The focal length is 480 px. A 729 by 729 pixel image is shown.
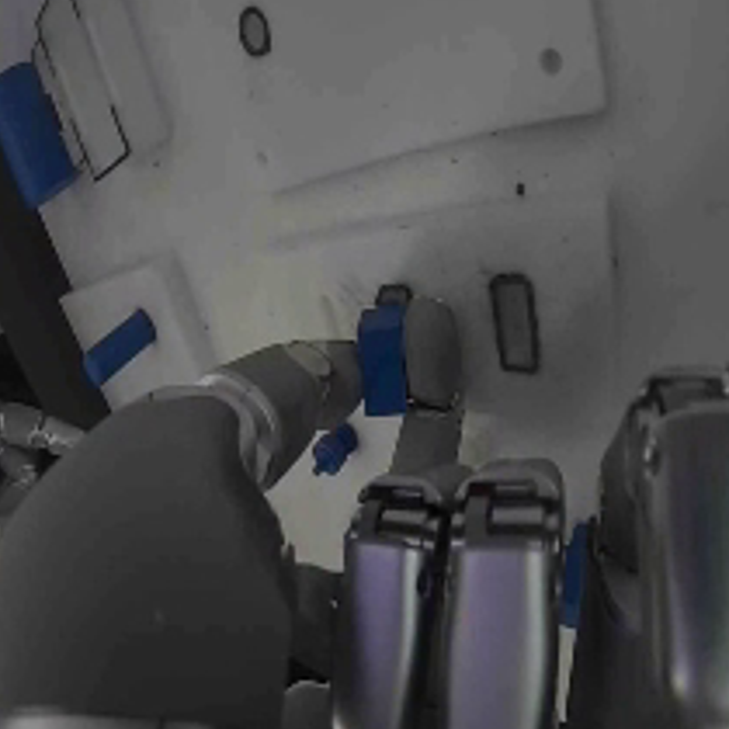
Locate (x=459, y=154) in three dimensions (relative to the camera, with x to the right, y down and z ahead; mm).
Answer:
(26, -45, 123)

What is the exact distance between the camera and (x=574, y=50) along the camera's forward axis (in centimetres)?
8.9

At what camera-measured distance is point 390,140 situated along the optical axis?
123 millimetres

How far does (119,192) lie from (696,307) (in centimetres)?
24.5

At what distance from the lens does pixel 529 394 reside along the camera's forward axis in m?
0.134

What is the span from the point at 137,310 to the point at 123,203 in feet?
0.152

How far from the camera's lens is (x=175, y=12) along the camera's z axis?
0.150 m

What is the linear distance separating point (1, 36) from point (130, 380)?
20.0 cm

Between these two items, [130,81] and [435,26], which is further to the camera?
[130,81]

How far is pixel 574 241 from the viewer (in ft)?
0.354

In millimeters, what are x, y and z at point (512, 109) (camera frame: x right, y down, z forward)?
(34, -47, 102)

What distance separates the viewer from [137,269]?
0.725ft

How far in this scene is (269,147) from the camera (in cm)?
14.6

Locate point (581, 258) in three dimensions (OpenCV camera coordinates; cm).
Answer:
(5.3, -2.1, 10.9)

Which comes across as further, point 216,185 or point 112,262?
point 112,262

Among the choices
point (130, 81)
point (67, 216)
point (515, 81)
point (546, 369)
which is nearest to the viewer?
point (515, 81)

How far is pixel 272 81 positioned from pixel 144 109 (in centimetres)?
7.1

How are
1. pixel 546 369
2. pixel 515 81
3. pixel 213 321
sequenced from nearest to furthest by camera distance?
pixel 515 81, pixel 546 369, pixel 213 321

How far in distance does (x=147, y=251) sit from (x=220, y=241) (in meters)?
0.062

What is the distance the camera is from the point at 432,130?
0.116 meters

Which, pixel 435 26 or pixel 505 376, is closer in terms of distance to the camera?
pixel 435 26

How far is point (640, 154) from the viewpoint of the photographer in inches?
3.80

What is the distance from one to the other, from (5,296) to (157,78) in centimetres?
45.2
